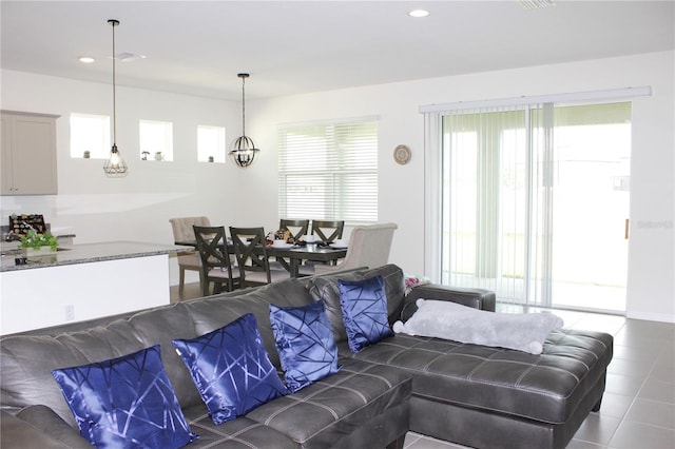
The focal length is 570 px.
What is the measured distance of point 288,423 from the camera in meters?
2.24

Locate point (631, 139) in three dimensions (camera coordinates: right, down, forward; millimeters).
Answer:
(3043, -880, 5953)

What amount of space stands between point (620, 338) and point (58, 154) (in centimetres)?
639

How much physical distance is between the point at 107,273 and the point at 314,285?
1899 mm

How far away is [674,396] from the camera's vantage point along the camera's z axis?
12.3ft

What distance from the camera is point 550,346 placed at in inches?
129

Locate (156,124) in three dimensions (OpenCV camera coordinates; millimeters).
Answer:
(-2531, -1394, 8039)

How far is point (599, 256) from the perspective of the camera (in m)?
8.30

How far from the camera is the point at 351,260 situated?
5.61 metres

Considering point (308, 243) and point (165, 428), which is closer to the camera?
point (165, 428)

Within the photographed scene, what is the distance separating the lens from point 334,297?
134 inches

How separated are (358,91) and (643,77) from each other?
3.45 meters

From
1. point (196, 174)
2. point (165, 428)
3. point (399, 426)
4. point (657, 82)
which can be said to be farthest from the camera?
point (196, 174)

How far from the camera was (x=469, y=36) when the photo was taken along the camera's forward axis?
5.14m

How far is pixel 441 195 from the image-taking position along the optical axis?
7.20 meters

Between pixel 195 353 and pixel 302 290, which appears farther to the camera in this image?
pixel 302 290

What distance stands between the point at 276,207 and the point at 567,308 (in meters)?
4.35

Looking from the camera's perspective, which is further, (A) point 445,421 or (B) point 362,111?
(B) point 362,111

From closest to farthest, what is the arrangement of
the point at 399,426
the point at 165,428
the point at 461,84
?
the point at 165,428, the point at 399,426, the point at 461,84

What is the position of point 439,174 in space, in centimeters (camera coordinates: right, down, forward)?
(127, -63, 719)

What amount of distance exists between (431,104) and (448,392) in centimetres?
489

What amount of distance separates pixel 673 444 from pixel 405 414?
1491 millimetres

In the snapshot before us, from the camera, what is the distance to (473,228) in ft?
22.8
